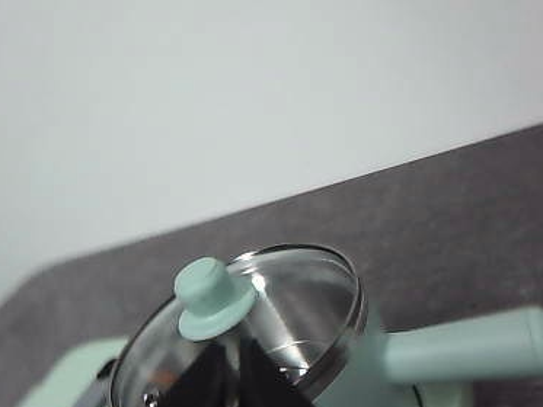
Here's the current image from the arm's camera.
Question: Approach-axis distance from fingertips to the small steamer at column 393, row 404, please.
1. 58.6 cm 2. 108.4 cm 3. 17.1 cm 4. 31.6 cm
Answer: 3.

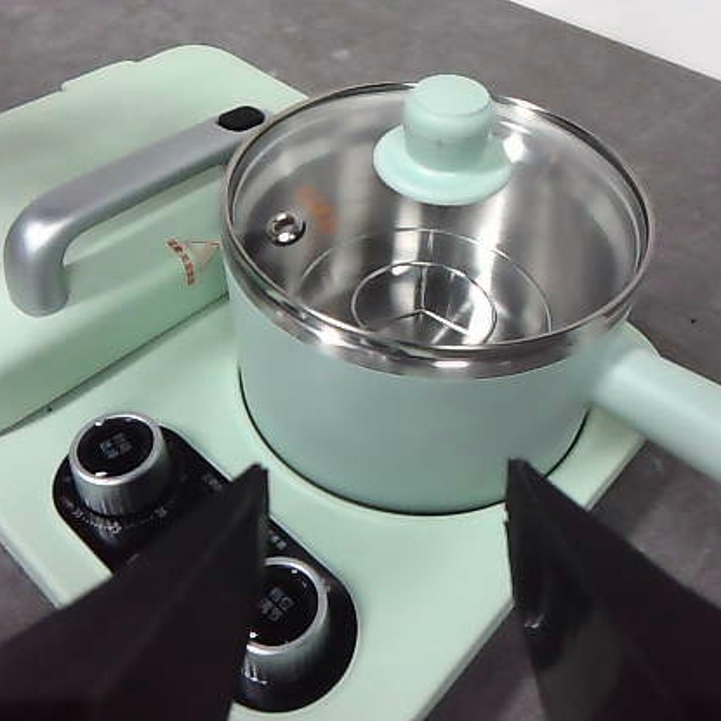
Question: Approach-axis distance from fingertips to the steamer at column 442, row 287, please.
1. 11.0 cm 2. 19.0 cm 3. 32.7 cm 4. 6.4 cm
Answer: 2.

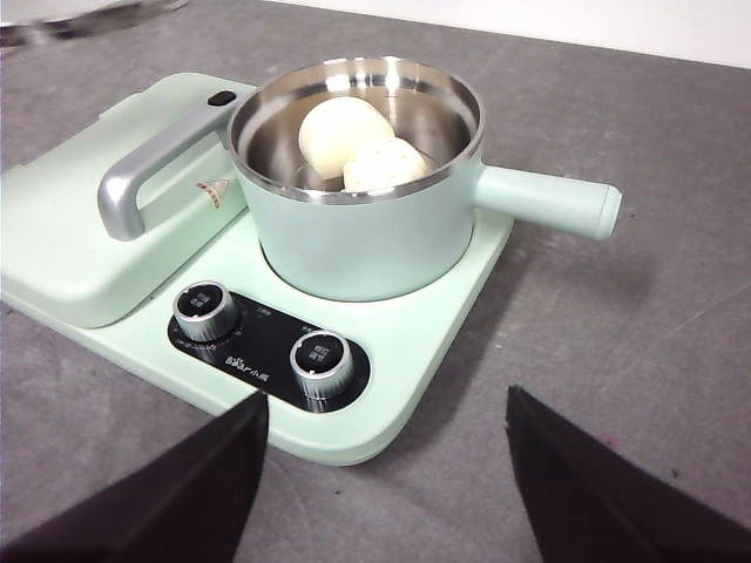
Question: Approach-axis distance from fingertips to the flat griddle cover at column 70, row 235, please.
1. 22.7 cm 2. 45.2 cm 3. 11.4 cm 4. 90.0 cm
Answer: 1.

